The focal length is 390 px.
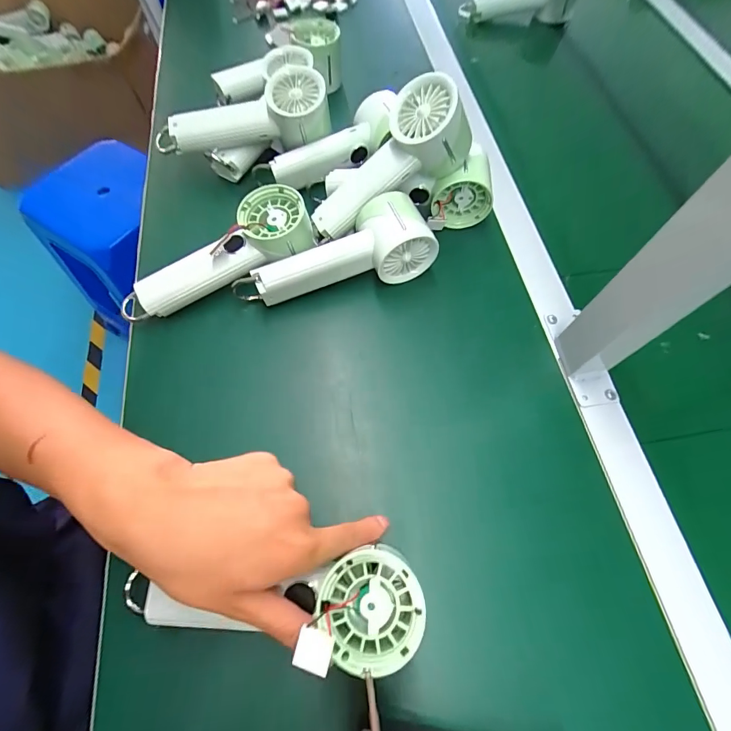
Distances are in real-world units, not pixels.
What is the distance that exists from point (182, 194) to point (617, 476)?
57.1 centimetres

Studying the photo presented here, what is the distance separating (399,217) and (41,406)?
307 millimetres

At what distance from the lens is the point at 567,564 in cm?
45.6

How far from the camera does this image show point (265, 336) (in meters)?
0.40

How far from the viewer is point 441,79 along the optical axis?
0.33 metres

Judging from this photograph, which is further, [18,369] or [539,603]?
[539,603]

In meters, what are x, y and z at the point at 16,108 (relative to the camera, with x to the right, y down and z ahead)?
(-0.927, -0.681, 1.028)

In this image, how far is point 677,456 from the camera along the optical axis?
349 mm

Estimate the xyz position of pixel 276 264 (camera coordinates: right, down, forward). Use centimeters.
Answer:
(-8.3, -9.4, 36.0)

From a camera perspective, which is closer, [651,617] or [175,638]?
[175,638]

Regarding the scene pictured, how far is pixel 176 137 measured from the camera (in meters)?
0.43

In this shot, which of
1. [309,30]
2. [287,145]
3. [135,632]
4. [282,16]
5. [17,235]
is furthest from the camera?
[17,235]

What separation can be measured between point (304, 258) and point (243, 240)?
0.207 ft

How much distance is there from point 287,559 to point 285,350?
23.1 cm

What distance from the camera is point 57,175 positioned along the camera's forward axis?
2.586 ft

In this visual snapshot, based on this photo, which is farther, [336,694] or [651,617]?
[651,617]

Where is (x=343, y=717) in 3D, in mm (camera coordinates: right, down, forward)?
(-16, 251, 276)

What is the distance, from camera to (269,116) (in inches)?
16.40

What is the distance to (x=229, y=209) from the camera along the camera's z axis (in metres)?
0.49

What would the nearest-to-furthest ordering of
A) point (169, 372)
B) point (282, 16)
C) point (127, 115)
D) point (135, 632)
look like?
point (135, 632) → point (169, 372) → point (282, 16) → point (127, 115)

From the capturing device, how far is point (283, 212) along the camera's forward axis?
0.37 meters

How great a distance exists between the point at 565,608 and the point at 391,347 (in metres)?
0.36

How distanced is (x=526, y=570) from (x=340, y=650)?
33.3cm
